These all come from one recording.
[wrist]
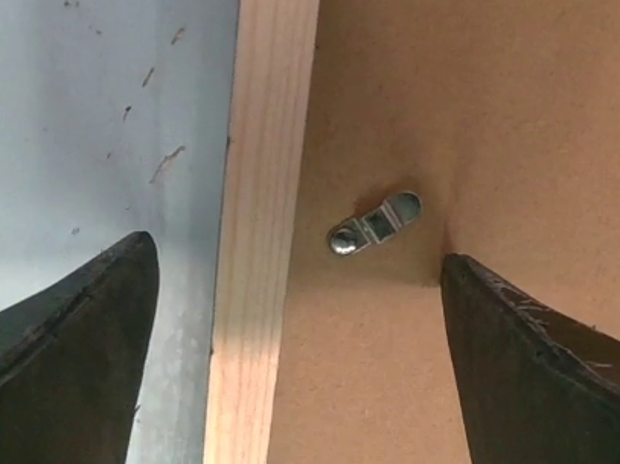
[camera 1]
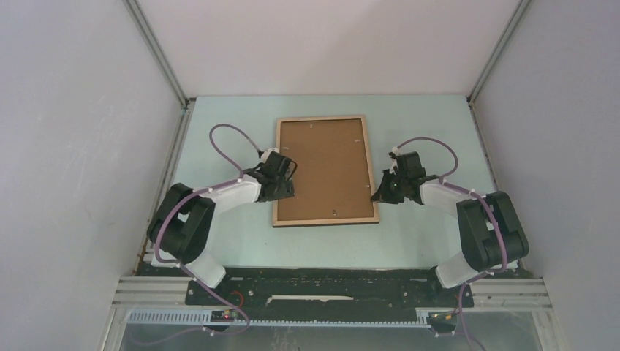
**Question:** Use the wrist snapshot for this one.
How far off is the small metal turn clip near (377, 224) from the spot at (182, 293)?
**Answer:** ~5.0 centimetres

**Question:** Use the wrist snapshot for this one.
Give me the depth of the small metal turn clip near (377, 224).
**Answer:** ~15.2 centimetres

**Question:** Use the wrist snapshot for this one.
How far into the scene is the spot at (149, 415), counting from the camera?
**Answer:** ~17.2 centimetres

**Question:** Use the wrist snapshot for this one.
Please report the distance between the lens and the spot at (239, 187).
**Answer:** ~13.6 centimetres

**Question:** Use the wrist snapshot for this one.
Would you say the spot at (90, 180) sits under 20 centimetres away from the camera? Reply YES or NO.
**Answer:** YES

